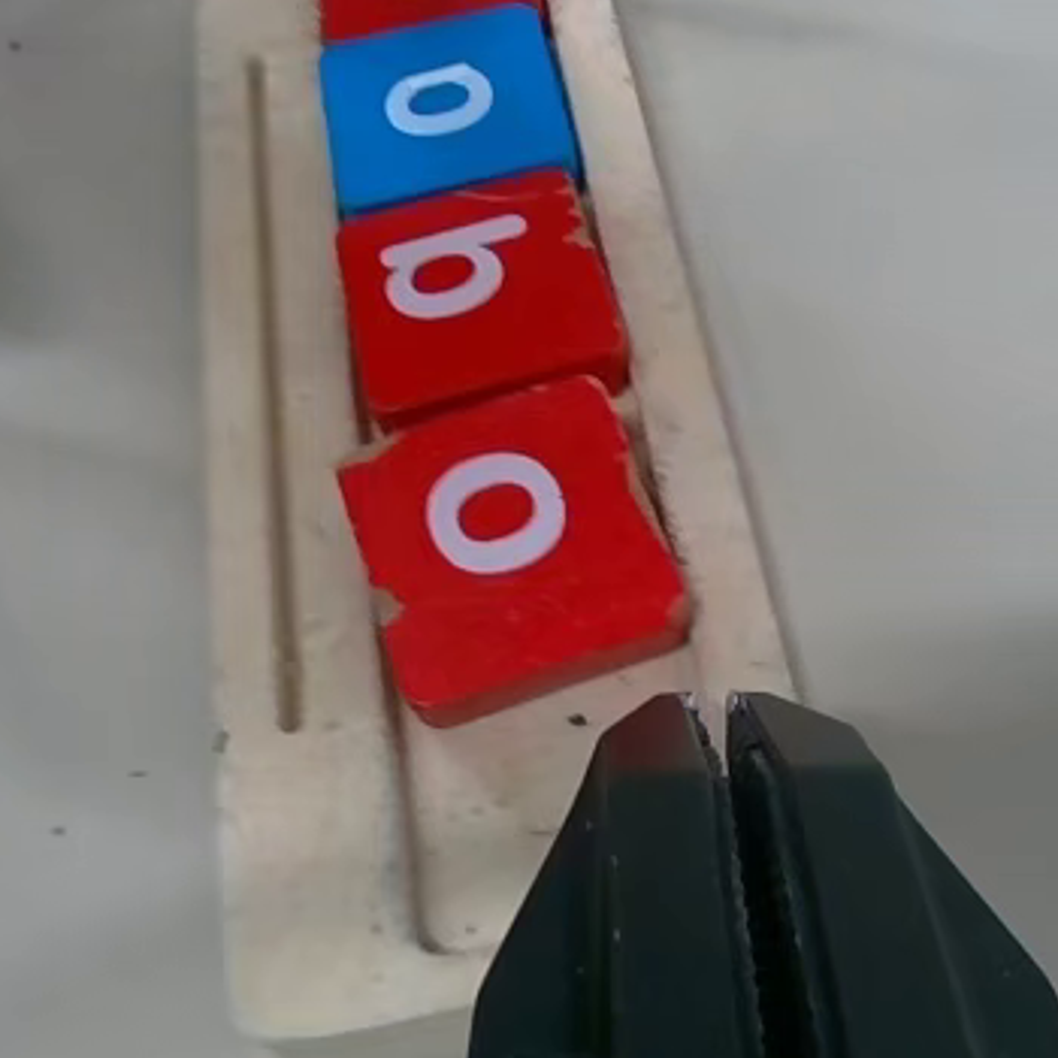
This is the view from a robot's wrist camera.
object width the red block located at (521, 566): 3 centimeters
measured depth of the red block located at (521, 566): 12 centimeters
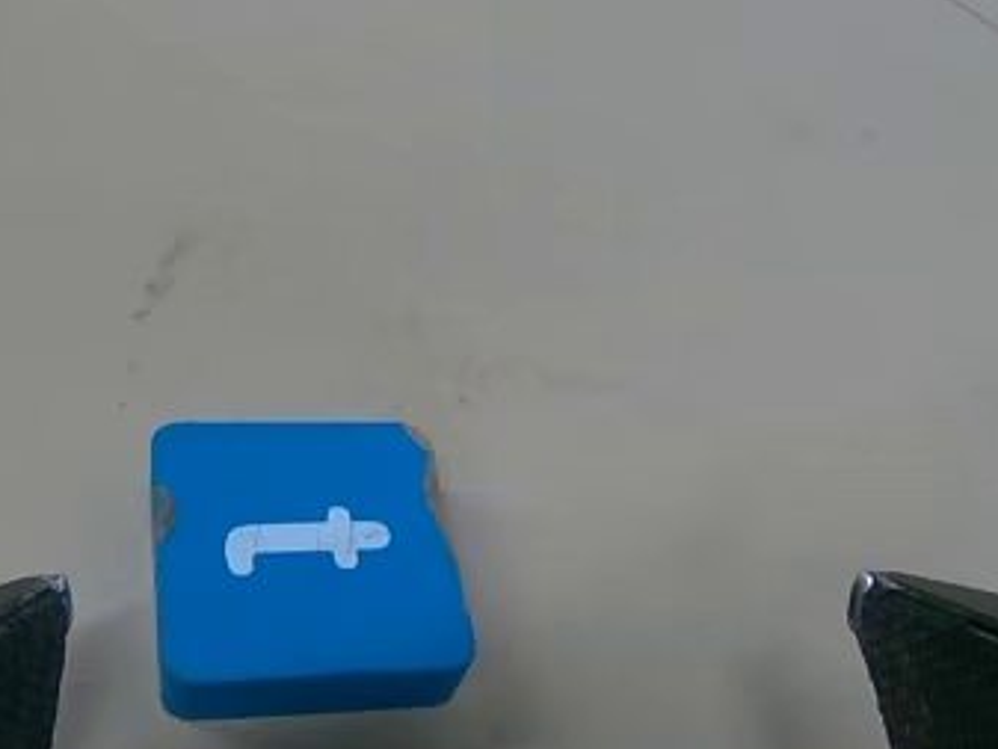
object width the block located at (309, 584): 3 centimeters
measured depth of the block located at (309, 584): 12 centimeters
